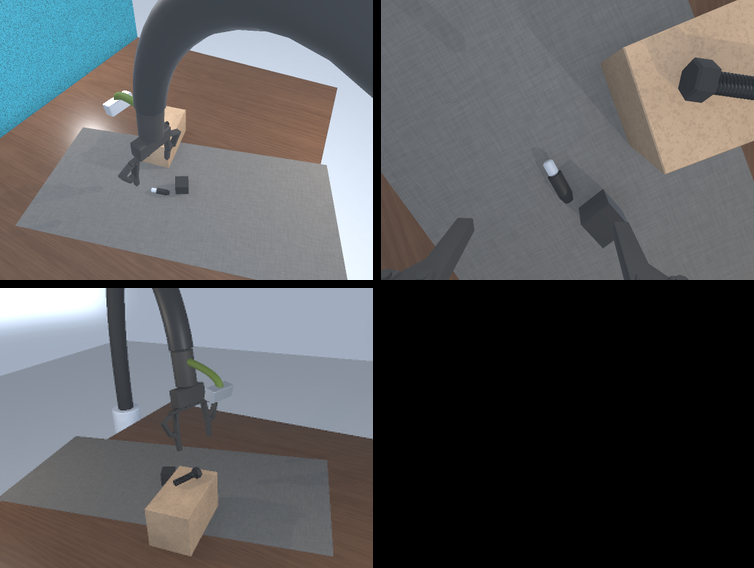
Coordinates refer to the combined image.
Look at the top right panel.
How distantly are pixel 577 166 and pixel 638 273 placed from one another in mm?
129

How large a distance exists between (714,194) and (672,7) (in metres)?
0.177

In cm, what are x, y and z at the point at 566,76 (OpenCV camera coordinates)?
(-0.1, -5.5, 20.4)

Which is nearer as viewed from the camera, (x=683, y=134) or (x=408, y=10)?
(x=683, y=134)

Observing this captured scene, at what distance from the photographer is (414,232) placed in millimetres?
232

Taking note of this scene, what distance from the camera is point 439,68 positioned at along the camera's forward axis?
20.0cm

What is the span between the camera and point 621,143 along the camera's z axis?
0.217 meters

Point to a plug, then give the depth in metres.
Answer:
[558,182], 0.209 metres

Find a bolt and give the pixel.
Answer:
(709, 79)

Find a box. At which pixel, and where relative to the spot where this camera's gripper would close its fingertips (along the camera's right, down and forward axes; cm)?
[659, 98], offset (6.5, -7.2, -0.2)

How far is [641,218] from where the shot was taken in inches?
9.20

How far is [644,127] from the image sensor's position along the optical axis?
0.477 ft

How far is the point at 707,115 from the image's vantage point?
0.133 m

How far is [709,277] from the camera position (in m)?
0.250

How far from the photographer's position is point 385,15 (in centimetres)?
19.0

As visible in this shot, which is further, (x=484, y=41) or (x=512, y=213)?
(x=512, y=213)

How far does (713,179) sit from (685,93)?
147mm

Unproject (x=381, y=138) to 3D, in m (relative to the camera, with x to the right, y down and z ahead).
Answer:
(-0.168, -0.001, 0.212)

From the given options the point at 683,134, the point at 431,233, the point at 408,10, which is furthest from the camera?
the point at 431,233

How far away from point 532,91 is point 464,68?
60 millimetres

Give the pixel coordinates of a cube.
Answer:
(600, 217)
